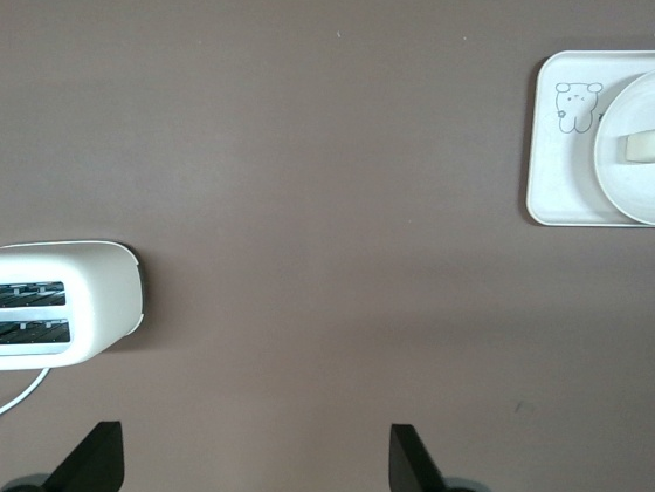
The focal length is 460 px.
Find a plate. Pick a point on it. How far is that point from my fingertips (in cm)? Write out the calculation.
Where the fingertips would meet: at (255, 450), depth ≈ 16.4 cm
Plate: at (620, 186), depth ≈ 60.3 cm
Forward = object depth - fingertip depth = 60.3 - 16.4 = 43.9 cm
Right of the fingertips ≈ 46.1 cm
Down from the fingertips ≈ -18.6 cm
Distance = √(forward² + right² + down²) = √(43.9² + 46.1² + (-18.6)²) = 66.3 cm
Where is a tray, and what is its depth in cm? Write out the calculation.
Position in the image: (560, 169)
Edges: (589, 225), (591, 50)
Size in pixels = √((591 - 589)² + (225 - 50)²) = 175 px
True size ≈ 22.3 cm
Distance = focal length · true size / size in pixels = 460 · 22.3 / 175 = 58.6 cm
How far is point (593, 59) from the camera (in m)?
0.58
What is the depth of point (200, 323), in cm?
64.8
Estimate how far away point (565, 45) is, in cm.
58.2
